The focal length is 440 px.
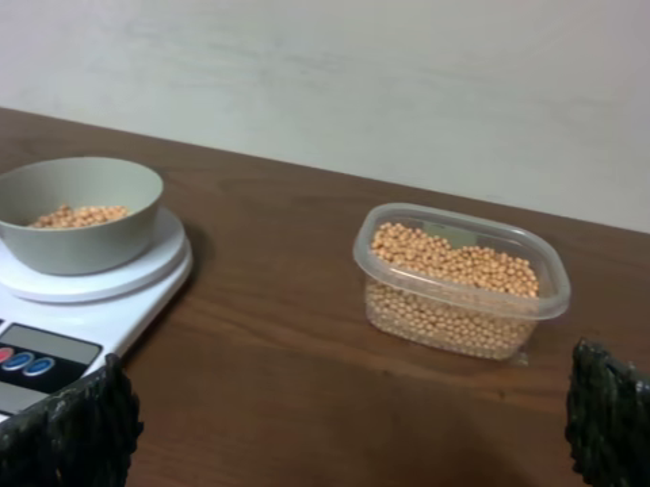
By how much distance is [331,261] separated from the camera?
43.4 cm

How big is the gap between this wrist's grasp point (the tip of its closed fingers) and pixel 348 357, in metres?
0.239

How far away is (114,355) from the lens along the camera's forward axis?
28.3 centimetres

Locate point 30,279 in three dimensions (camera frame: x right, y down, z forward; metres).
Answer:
(-0.204, 0.025, 0.310)

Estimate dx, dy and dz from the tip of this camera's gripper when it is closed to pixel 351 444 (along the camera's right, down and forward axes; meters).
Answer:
(0.013, 0.089, 0.174)

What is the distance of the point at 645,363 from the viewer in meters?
0.356

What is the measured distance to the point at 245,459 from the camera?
0.833 feet

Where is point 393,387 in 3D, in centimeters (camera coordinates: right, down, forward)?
(4.9, 10.2, 30.8)

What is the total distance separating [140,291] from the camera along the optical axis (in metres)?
0.329

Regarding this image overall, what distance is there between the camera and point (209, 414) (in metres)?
0.277

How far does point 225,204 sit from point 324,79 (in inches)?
8.30

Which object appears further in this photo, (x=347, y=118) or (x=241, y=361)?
(x=347, y=118)

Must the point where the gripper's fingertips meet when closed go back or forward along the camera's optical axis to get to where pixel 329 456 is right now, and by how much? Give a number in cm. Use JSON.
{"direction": "forward", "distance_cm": 16.5}

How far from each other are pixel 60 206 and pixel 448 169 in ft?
1.478

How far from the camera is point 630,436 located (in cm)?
6.9

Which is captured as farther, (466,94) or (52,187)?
(466,94)

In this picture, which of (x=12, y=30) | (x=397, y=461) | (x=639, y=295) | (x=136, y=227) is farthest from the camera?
(x=12, y=30)

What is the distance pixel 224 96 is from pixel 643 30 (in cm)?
51.0

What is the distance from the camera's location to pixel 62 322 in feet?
0.975

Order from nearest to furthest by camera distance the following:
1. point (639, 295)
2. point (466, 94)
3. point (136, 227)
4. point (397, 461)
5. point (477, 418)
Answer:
point (397, 461) → point (477, 418) → point (136, 227) → point (639, 295) → point (466, 94)

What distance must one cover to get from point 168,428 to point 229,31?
484 millimetres

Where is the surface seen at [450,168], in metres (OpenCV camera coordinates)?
(0.170, -0.102, 0.587)

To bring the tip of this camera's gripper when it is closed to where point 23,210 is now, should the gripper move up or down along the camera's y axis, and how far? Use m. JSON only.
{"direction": "up", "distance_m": 0.060}

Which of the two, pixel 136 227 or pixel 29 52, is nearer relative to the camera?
pixel 136 227

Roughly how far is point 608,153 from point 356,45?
343 mm

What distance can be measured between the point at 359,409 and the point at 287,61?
447 millimetres

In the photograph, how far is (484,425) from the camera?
28.9 cm
